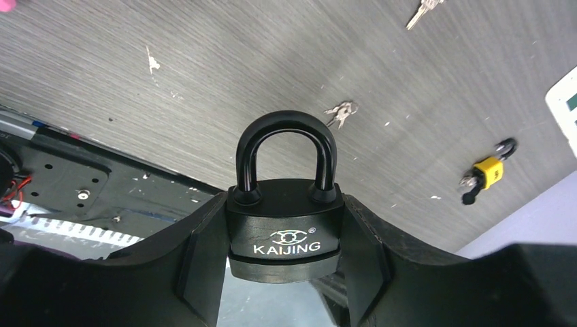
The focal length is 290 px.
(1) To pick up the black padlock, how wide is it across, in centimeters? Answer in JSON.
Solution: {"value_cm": 5.2}
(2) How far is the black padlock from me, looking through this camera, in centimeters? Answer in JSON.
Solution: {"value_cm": 12.5}
